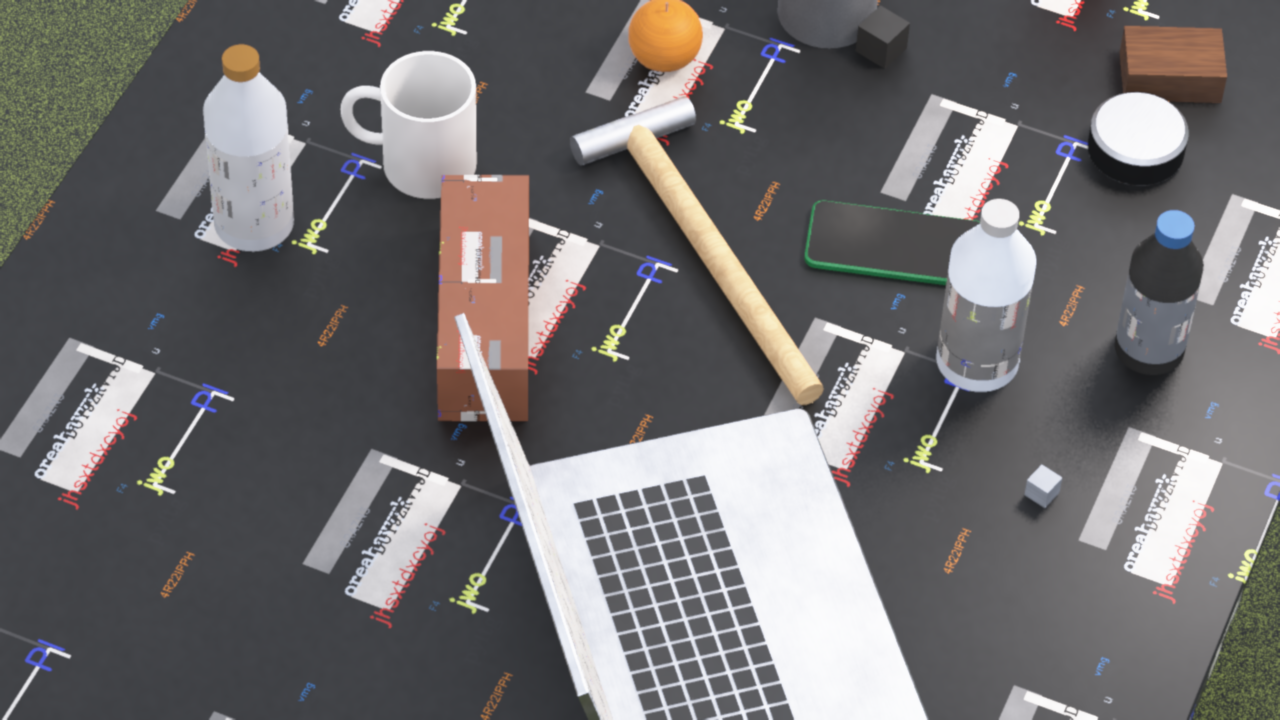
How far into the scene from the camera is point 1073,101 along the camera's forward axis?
3375 mm

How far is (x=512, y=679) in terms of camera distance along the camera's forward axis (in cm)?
298.0

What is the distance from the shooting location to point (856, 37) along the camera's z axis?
340.7 centimetres

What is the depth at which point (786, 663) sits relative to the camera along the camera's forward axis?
117.40 inches

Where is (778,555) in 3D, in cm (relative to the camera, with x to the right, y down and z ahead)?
(11.1, 15.7, 304.6)

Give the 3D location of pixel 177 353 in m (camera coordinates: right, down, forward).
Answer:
(-0.386, -0.005, 3.172)

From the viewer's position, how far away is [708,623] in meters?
3.002

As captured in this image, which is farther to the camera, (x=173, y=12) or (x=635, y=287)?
(x=173, y=12)

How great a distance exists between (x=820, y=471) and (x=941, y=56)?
0.490 meters

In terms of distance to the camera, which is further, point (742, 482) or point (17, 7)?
point (17, 7)

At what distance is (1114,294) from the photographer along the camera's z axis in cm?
323.9

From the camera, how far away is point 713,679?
2.970 meters

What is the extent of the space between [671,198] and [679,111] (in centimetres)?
9.8

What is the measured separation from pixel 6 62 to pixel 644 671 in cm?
171.8

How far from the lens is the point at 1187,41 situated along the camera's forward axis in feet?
11.079

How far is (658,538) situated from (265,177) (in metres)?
0.457

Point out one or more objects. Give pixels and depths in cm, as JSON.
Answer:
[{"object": "cube", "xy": [882, 37], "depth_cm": 337.2}]

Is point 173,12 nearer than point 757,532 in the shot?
No
